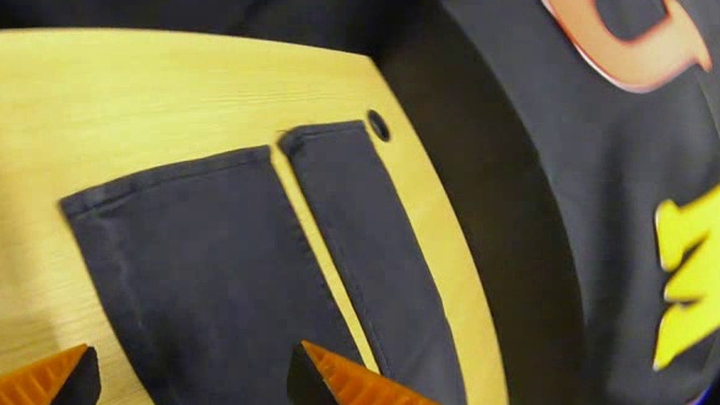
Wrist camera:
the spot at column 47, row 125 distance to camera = 17.9 centimeters.
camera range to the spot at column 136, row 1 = 51.7 centimeters.
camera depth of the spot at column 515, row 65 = 54.4 centimeters.
